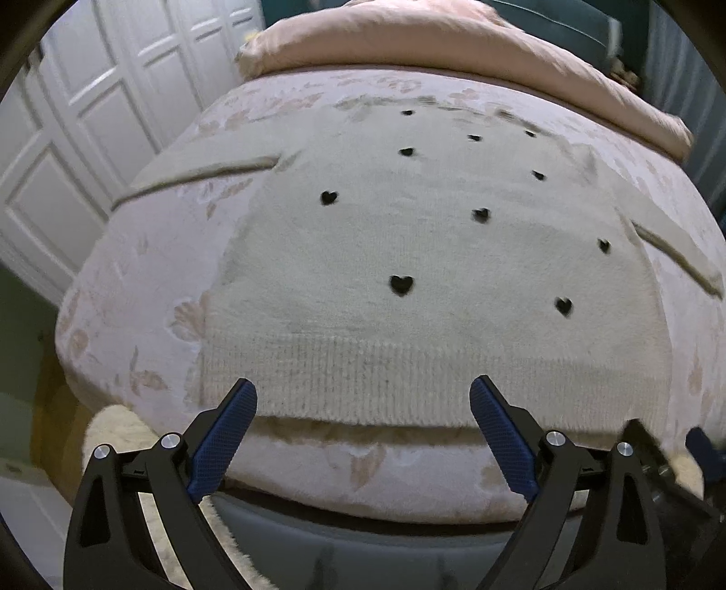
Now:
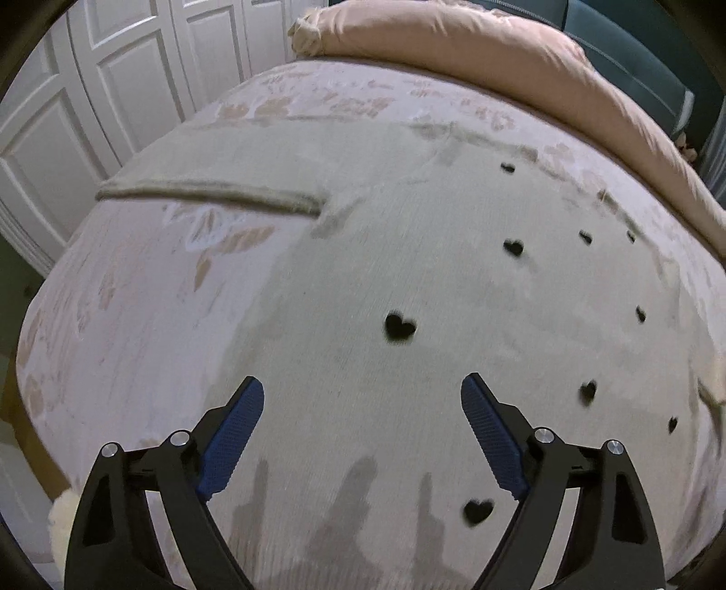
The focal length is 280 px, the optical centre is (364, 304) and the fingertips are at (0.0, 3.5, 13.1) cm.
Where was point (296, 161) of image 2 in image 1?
[257, 143]
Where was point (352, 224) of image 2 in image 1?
[298, 163]
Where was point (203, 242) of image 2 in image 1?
[209, 197]
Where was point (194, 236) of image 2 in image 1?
[202, 196]
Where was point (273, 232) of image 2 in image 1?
[252, 180]
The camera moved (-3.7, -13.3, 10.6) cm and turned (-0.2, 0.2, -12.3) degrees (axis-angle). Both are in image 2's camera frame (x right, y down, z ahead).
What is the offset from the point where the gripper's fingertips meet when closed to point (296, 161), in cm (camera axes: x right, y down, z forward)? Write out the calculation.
Match in image 1: (257, 143)
Lens distortion: too large to triangulate
Depth by eye ≈ 25.4 cm
Right of the camera ≈ -7.0 cm
Down from the camera ≈ -14.6 cm
Offset = (right, down, depth) - fingertips = (-7.0, -14.6, 25.4) - (0.0, 3.5, 13.1) = (-7.0, -18.1, 12.3) cm
Is that point where the fingertips would close? no
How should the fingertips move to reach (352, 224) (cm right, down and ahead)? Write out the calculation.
Match in image 1: (298, 163)
Lens distortion: too large to triangulate
Depth by eye ≈ 21.7 cm
Right of the camera ≈ -0.9 cm
Down from the camera ≈ -6.4 cm
Offset = (right, down, depth) - fingertips = (-0.9, -6.4, 21.7) - (0.0, 3.5, 13.1) = (-0.9, -9.9, 8.6) cm
Is that point where the fingertips would close? no
